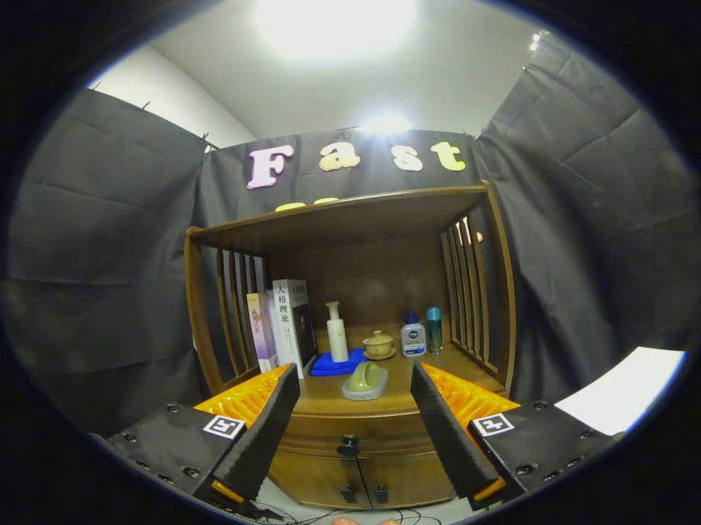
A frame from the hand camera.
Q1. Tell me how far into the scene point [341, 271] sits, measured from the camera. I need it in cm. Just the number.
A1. 69.0

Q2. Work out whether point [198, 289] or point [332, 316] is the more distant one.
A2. point [332, 316]

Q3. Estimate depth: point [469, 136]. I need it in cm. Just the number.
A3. 128.3

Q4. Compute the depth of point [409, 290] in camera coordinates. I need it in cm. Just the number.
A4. 66.2

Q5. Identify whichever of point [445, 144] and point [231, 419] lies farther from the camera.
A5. point [445, 144]

